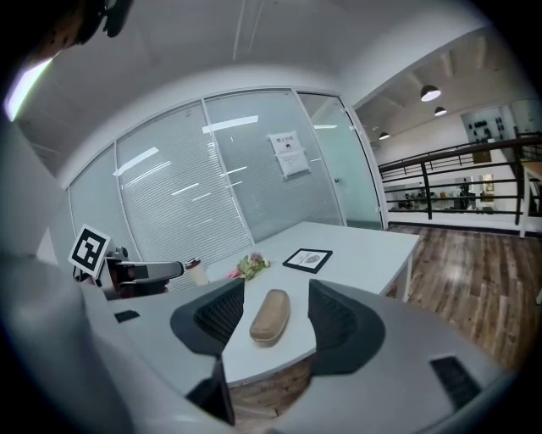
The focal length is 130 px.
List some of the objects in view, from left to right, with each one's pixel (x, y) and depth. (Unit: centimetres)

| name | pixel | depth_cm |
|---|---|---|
| flower bouquet | [248, 267] | 60.5 |
| white paper sign | [290, 156] | 124.6 |
| white paper sign | [304, 258] | 59.7 |

